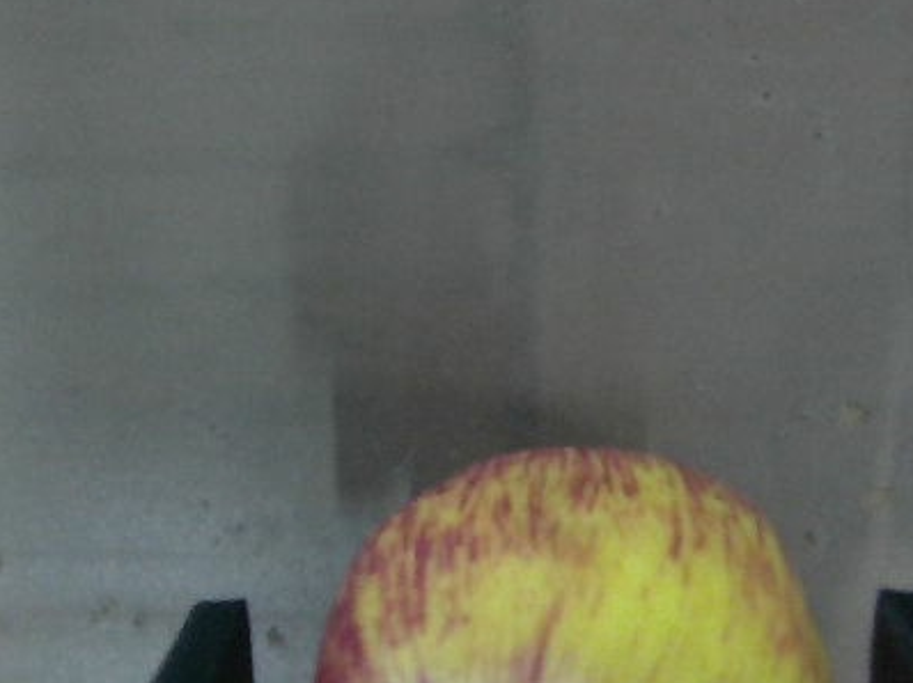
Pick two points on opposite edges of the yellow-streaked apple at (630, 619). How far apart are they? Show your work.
Physical size ≈ 5.3 cm
Opposite edges: (329, 619), (810, 619)
Size in the image = 810 - 329 = 481 px
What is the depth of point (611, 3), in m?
0.154
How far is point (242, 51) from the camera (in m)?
0.156
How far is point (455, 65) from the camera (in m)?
0.155
